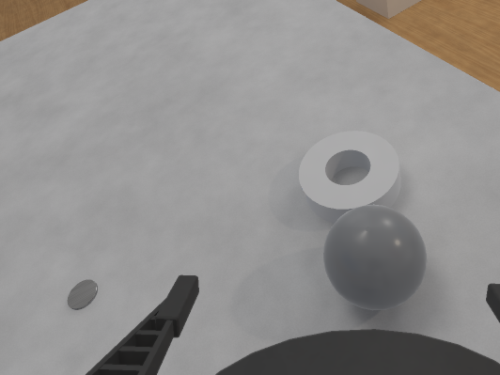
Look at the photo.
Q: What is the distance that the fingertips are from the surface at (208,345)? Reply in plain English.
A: The gap is 14.9 centimeters.
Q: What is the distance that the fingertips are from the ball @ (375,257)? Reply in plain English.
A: The gap is 7.1 centimeters.
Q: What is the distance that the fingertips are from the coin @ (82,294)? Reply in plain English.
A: The gap is 23.4 centimeters.
